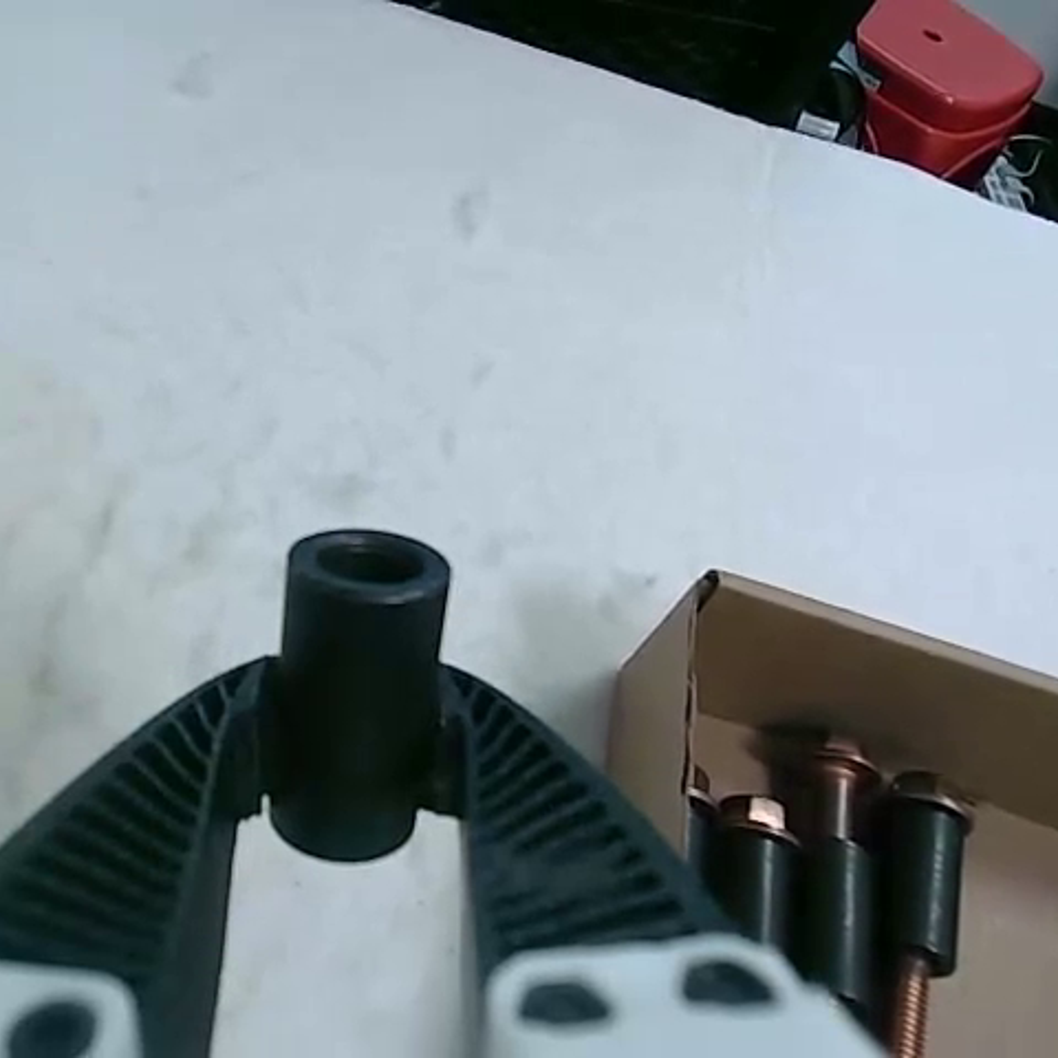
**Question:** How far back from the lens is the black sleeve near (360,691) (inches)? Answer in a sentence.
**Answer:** From the lens, the black sleeve near (360,691) is about 4.8 inches away.

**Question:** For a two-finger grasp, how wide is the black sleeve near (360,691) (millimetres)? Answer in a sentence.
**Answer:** Edge to edge, the black sleeve near (360,691) spans 22 millimetres.

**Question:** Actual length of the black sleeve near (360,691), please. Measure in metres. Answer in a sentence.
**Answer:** Based on the photo, the length of the black sleeve near (360,691) is estimated at 0.043 metres.

